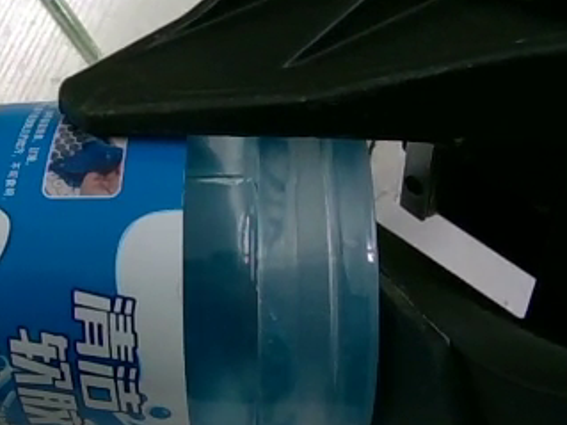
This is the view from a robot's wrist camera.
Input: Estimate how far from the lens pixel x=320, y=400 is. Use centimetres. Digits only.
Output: 11.0
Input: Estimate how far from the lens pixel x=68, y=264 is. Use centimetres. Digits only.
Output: 10.3
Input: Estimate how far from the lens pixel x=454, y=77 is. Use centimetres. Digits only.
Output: 10.1
